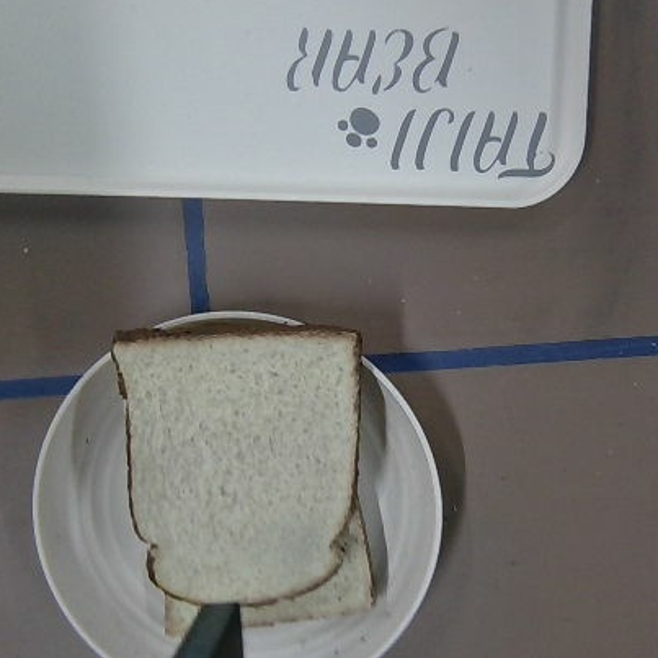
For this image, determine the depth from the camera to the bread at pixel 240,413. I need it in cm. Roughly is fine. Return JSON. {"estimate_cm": 34}
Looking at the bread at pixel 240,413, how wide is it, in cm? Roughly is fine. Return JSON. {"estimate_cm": 10}
